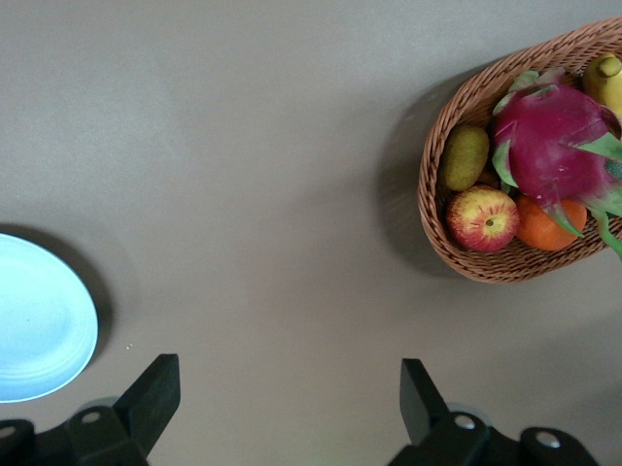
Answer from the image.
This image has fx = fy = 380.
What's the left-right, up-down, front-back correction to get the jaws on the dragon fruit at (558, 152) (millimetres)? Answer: 234 mm to the right, 124 mm up and 190 mm forward, gripper frame.
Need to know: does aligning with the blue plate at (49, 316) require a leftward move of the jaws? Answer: yes
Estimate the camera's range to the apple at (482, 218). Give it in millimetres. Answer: Approximately 383 mm.
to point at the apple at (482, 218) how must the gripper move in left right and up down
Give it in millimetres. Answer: Move 182 mm to the right and 61 mm up to align with the apple at (482, 218).
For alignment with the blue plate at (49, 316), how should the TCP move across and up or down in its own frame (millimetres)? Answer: The in-plane displacement from the gripper axis to the blue plate at (49, 316) amounts to 285 mm to the left and 47 mm down.
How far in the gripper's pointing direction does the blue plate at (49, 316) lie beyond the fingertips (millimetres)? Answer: Around 247 mm forward.
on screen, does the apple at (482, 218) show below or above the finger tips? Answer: In the shot, the apple at (482, 218) is above the finger tips.
